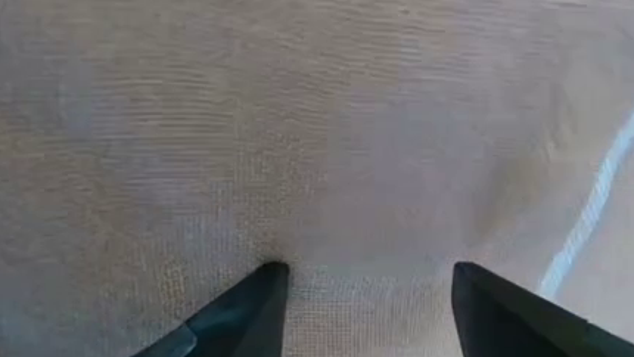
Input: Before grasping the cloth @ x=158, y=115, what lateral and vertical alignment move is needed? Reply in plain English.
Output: The planar move that aligns the end effector with the cloth @ x=158, y=115 is 0.041 meters to the left and 0.041 meters up.
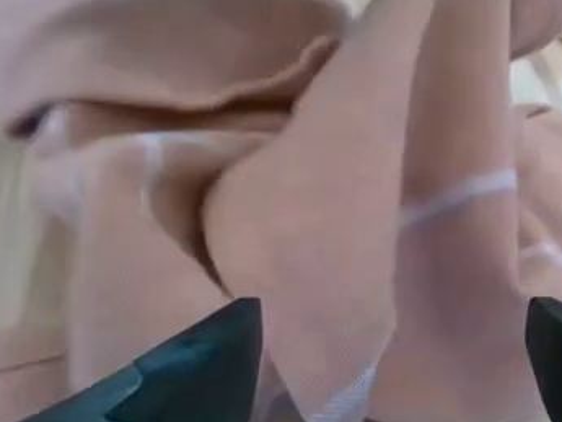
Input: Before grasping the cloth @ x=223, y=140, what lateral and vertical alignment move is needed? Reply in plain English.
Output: The planar move that aligns the end effector with the cloth @ x=223, y=140 is 0.058 meters to the left and 0.021 meters up.
